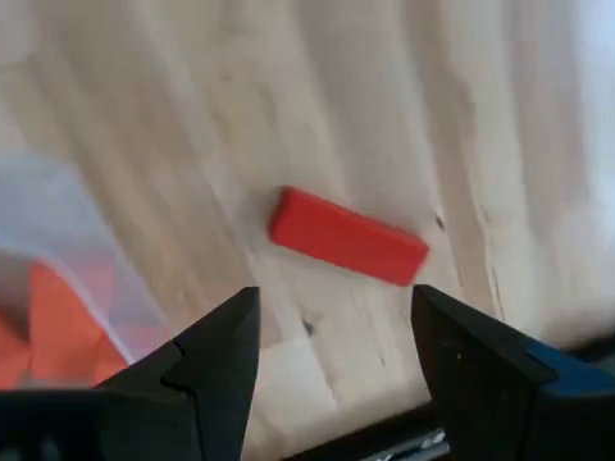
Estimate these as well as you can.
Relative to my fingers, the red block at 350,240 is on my right.
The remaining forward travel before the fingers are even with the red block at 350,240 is 9 centimeters.
